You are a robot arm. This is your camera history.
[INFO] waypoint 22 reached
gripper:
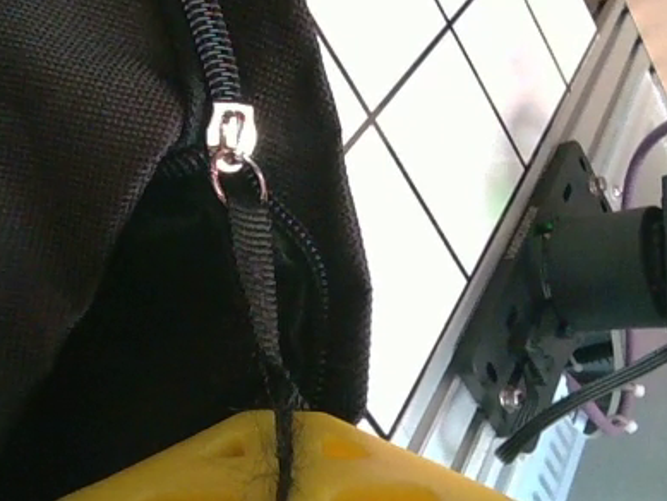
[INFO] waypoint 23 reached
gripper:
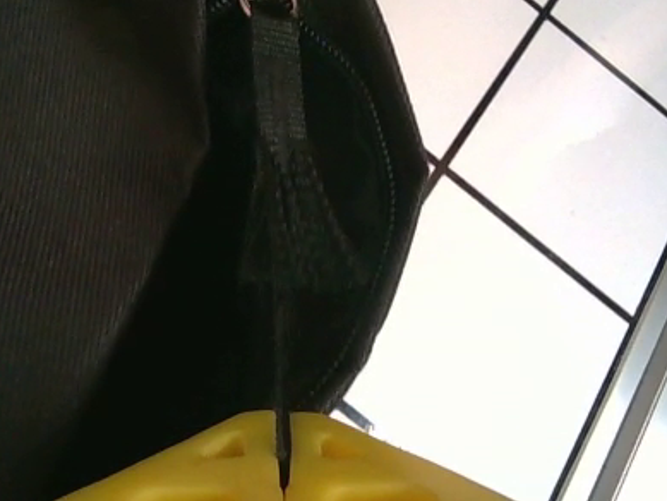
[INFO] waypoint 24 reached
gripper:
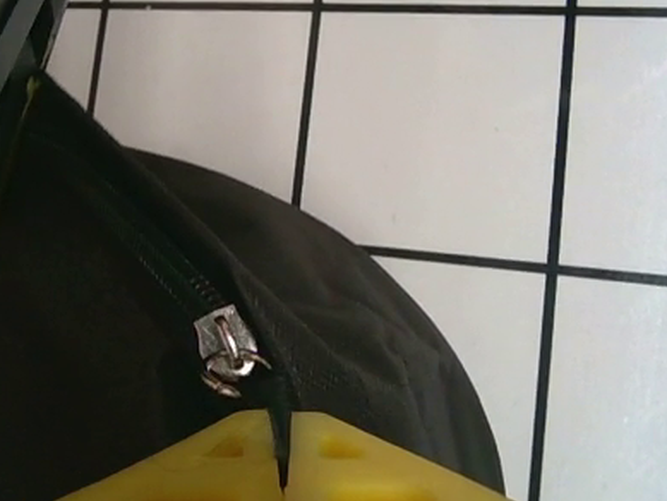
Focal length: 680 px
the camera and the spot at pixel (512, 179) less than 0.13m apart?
No.
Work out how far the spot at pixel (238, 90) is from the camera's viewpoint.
0.29m.
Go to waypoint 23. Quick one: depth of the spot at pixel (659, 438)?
0.28m.
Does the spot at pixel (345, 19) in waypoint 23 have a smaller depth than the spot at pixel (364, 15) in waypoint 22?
Yes.
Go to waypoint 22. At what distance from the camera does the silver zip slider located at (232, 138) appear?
0.12m.
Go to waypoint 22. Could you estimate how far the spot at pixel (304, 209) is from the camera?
0.12m.
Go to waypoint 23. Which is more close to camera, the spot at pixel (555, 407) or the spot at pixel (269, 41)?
The spot at pixel (269, 41).
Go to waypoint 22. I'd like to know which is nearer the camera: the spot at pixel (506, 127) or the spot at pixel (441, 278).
The spot at pixel (441, 278).
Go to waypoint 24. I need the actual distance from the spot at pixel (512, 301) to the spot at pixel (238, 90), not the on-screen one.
0.14m.
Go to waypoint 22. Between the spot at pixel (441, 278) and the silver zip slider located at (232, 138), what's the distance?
0.23m.
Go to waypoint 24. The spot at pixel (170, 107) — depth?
0.29m.
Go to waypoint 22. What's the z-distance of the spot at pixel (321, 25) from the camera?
0.30m.
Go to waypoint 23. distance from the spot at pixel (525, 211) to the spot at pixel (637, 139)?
0.07m.
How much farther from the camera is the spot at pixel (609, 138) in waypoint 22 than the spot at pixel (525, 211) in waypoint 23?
0.23m.
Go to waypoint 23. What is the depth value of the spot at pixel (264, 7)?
0.13m.
